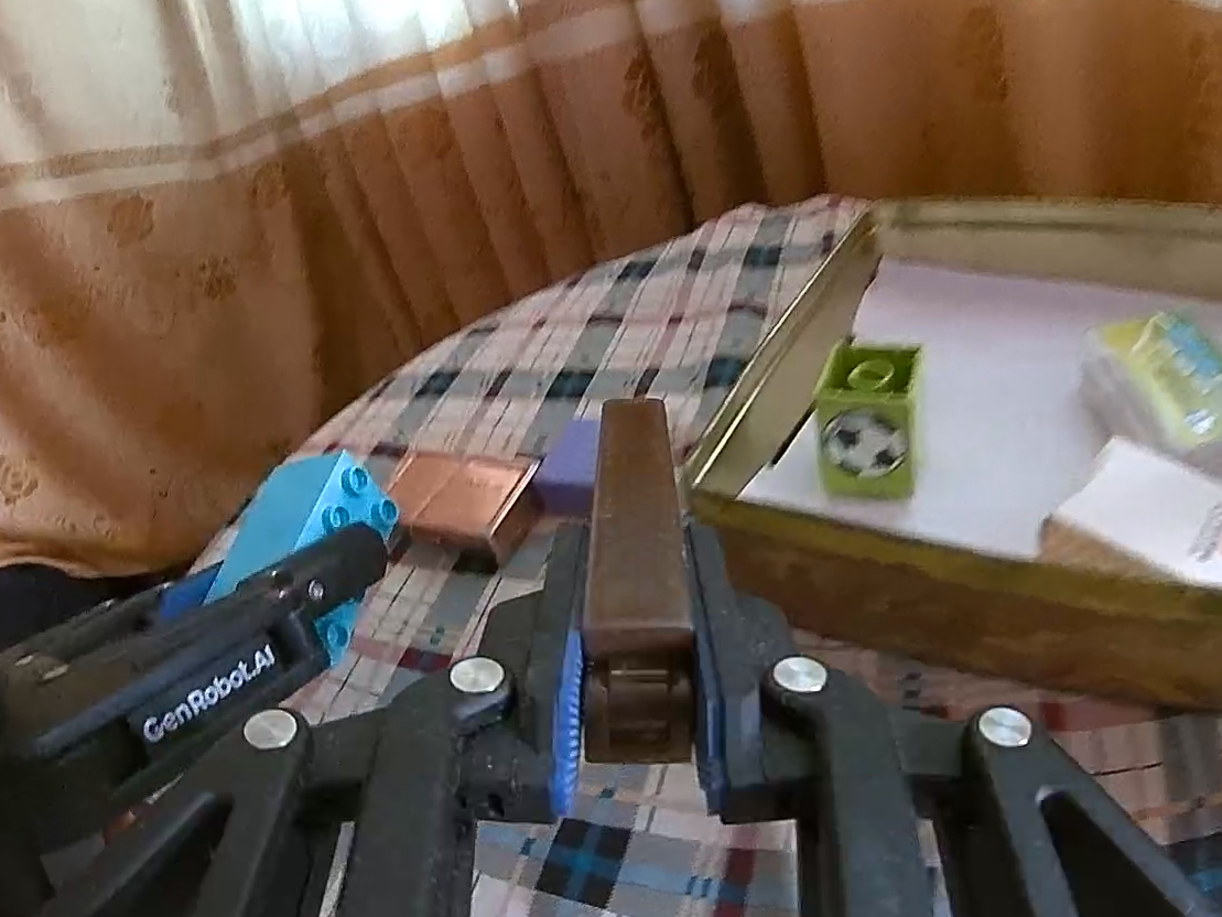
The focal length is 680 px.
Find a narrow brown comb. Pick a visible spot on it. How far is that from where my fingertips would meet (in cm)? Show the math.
Where the fingertips would meet: at (633, 556), depth ~ 12.9 cm
Narrow brown comb: at (638, 526), depth ~ 11.0 cm
Ahead = object depth - fingertip depth = 11.0 - 12.9 = -1.9 cm
Right of the fingertips ~ 0.1 cm
Down from the fingertips ~ -1.1 cm
Total distance = sqrt(ahead**2 + right**2 + down**2) = sqrt((-1.9)**2 + 0.1**2 + (-1.1)**2) = 2.2 cm
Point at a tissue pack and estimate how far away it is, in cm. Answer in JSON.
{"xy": [1172, 377], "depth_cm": 17.3}
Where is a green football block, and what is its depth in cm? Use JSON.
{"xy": [869, 427], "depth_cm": 20.3}
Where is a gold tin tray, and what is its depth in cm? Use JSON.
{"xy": [1062, 603], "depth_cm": 13.0}
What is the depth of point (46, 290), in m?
0.713
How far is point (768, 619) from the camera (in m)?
0.091
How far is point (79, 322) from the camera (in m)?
0.767
